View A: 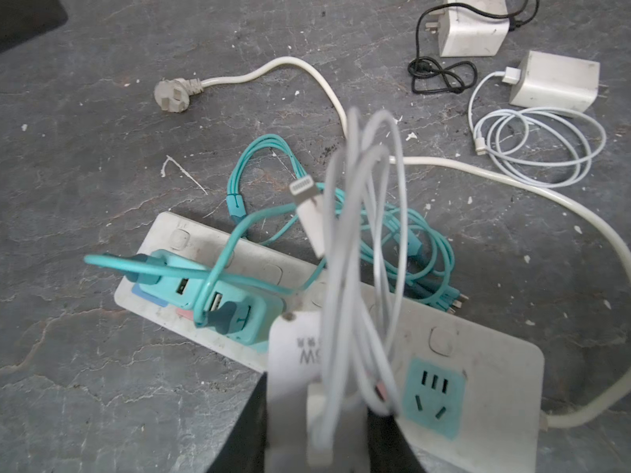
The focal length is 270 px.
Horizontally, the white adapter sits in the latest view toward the right.
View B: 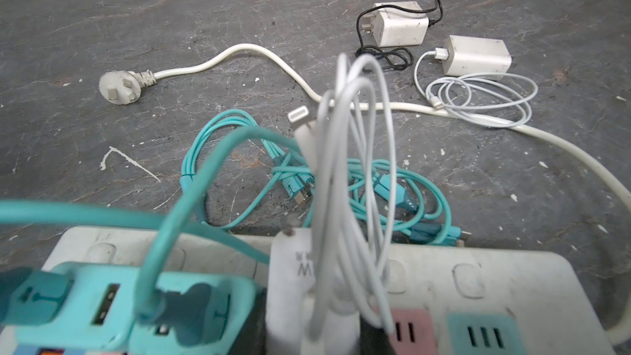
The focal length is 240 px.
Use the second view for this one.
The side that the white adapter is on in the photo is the right.
